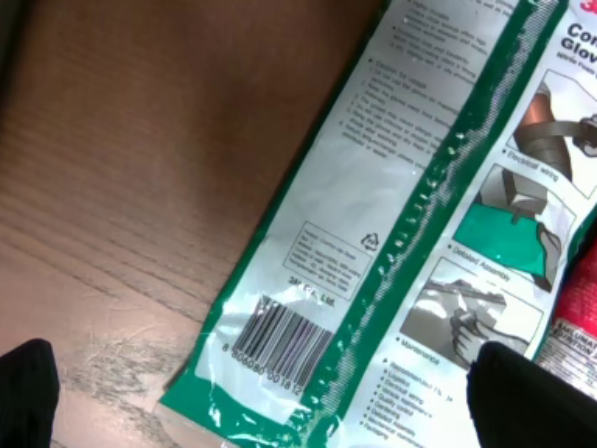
<question>Which way should a virtual pan shift the view, right or left, so that the green glove package drifts toward the centre?</question>
<answer>right</answer>
<question>Would pushing the green glove package toward the gripper mean moving it rightward in the camera's view?</question>
<answer>no</answer>
